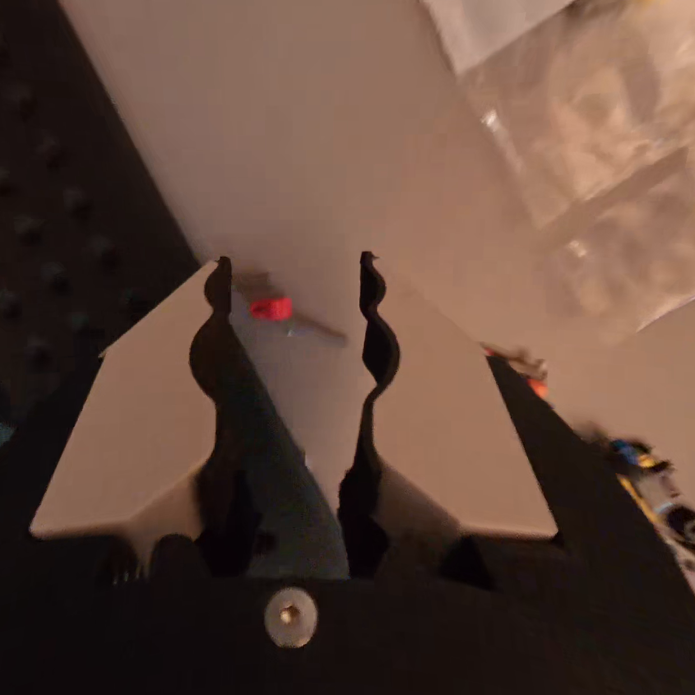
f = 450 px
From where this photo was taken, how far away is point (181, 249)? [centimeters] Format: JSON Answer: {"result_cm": 17.6}
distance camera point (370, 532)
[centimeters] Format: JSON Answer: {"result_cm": 21.3}
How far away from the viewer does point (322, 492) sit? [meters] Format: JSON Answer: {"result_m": 0.213}
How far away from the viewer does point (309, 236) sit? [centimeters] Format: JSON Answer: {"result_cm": 19.1}
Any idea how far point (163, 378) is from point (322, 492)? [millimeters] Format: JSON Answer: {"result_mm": 144}
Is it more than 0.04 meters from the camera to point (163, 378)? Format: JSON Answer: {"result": true}
